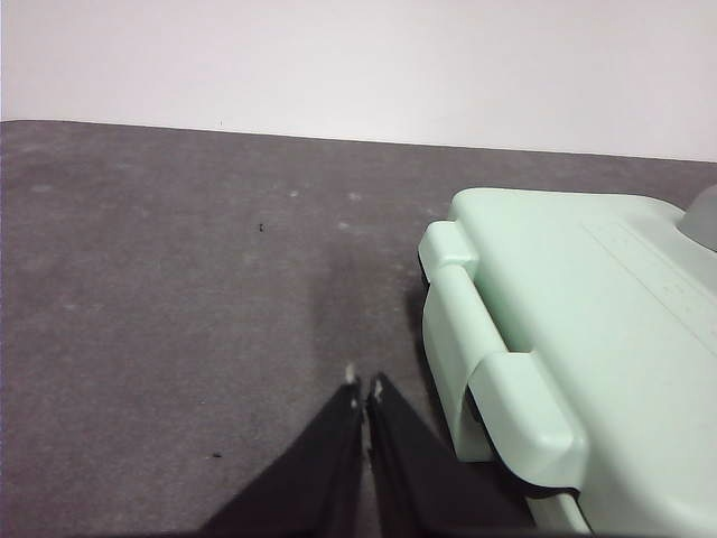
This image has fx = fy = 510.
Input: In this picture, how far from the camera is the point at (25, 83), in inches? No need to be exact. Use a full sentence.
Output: Seen from the camera, the point at (25, 83) lies at a depth of 24 inches.
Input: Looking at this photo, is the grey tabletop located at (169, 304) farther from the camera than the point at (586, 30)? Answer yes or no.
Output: no
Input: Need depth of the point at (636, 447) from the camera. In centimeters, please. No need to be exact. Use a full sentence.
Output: Measured from the camera, the point at (636, 447) is 16 centimeters away.
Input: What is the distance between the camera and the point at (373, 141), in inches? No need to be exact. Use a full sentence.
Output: The point at (373, 141) appears at a camera distance of 28 inches.
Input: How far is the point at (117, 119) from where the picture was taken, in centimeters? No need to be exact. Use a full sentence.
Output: From where the picture was taken, the point at (117, 119) is about 64 centimeters away.
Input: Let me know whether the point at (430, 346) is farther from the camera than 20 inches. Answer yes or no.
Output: no
